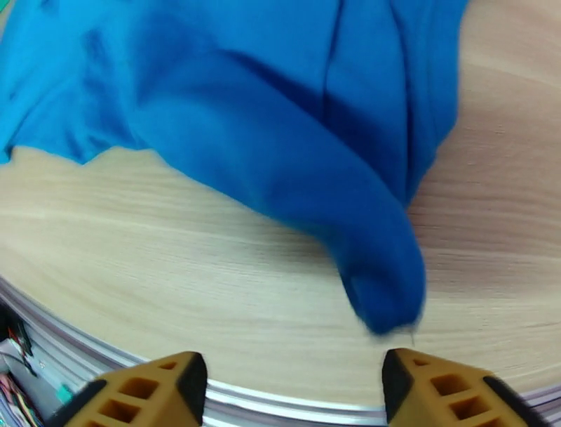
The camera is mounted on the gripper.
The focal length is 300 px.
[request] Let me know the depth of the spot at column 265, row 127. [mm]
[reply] Looks like 121mm.
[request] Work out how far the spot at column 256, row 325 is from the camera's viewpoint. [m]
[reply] The spot at column 256, row 325 sits about 0.155m away.
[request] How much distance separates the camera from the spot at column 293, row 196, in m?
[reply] 0.124m, roughly.
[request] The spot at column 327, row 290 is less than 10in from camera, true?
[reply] yes
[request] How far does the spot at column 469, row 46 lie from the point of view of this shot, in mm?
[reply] About 101mm.
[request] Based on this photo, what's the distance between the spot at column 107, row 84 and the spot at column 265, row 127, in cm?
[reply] I'd say 11.8cm.
